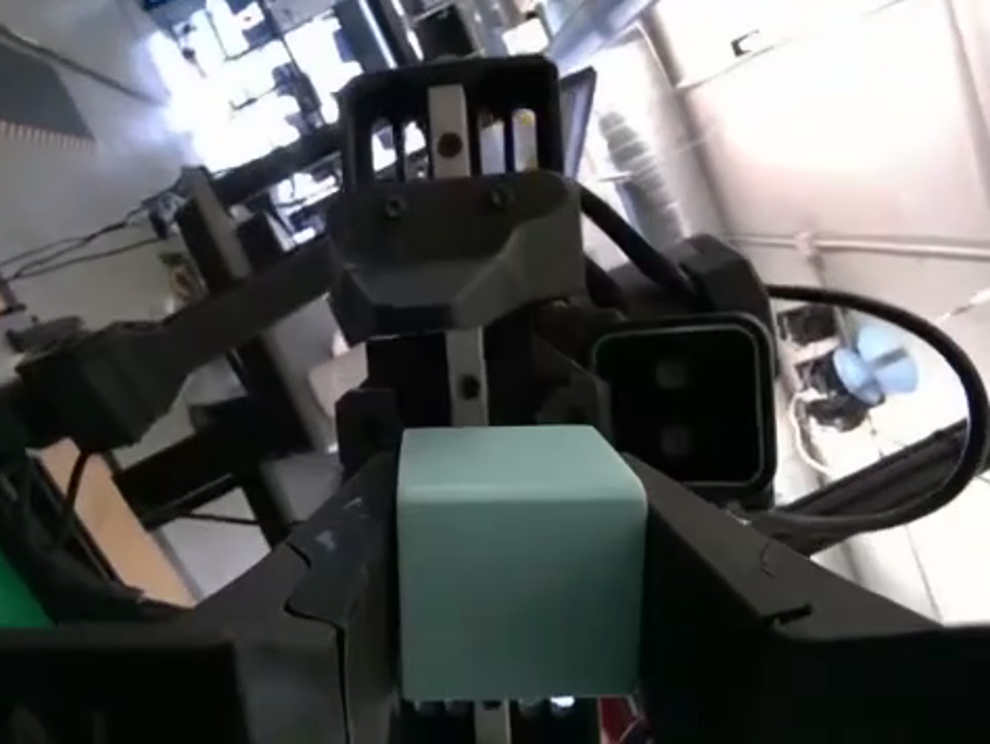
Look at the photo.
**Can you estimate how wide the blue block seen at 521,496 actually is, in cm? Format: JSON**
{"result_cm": 3.0}

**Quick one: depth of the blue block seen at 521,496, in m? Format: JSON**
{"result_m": 0.079}

